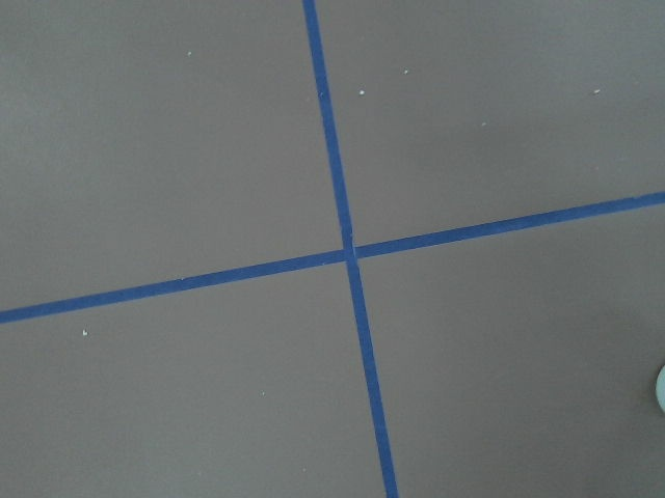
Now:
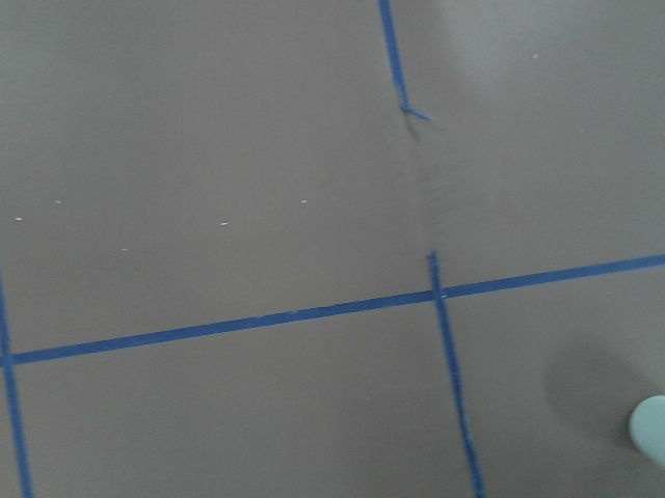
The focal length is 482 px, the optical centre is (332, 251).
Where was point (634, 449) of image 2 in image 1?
out of view
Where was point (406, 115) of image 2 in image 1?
out of view
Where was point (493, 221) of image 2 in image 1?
out of view
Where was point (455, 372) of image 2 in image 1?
out of view
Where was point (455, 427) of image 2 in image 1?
out of view
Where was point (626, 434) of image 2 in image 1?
out of view
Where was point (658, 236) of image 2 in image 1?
out of view
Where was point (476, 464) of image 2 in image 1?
out of view
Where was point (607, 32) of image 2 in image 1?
out of view
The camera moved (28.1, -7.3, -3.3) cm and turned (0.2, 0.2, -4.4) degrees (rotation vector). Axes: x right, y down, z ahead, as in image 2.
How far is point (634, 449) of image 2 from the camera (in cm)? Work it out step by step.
Match in image 1: out of view, so can't triangulate
Estimated depth ≈ 43.9 cm
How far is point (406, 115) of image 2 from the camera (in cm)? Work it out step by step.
Match in image 1: out of view, so can't triangulate
Estimated depth ≈ 45.8 cm
